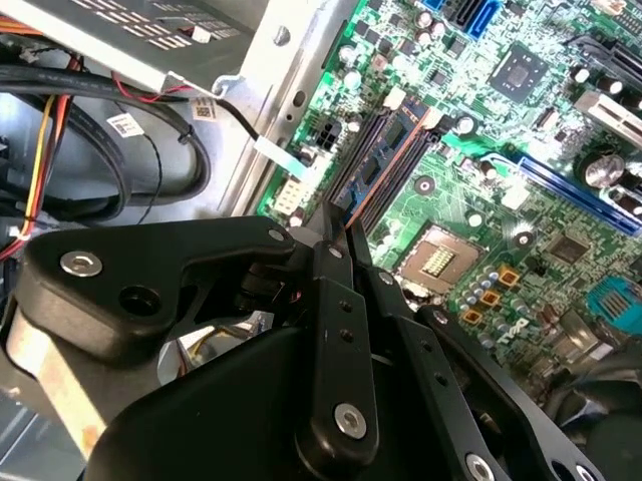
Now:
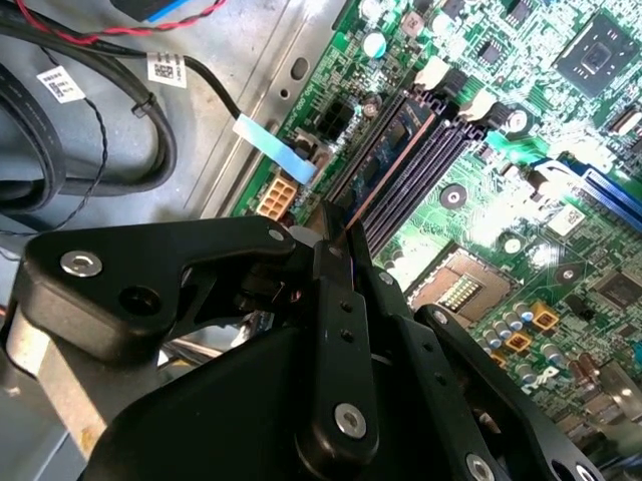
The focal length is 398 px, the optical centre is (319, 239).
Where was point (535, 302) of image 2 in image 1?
[500, 264]
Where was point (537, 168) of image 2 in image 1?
[485, 159]
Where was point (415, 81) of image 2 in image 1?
[383, 104]
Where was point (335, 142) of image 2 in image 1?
[330, 151]
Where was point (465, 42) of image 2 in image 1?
[420, 71]
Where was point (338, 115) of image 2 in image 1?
[330, 132]
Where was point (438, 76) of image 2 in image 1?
[399, 100]
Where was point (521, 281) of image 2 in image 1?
[486, 248]
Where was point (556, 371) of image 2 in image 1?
[526, 321]
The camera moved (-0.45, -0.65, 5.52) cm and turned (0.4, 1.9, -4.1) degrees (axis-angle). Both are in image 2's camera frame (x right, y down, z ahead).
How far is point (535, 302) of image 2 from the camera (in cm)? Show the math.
Match in image 1: (500, 264)
Lens distortion: small
With the camera's turn undone = (500, 264) rotated by (-0.4, -1.9, 4.1) degrees = (482, 279)
Shift in x = 482 - 535 = -53 px
Pixels from centre = 482 - 319 = 163 px
Depth = (focal length × move right - pixels from centre × move ahead) / shift = (398 × (-0.45) - 163 × 5.52) / (-53) = (-179.1 - 899.76) / (-53) = -1078.86 / (-53) = 20.4 cm
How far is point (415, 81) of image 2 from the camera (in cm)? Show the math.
Match in image 1: (383, 104)
Lens distortion: small
With the camera's turn undone = (383, 104) rotated by (-0.4, -1.9, 4.1) degrees = (379, 112)
Shift in x = 379 - 415 = -36 px
Pixels from centre = 379 - 319 = 60 px
Depth = (focal length × move right - pixels from centre × move ahead) / shift = (398 × (-0.45) - 60 × 5.52) / (-36) = (-179.1 - 331.2) / (-36) = -510.3 / (-36) = 14.2 cm
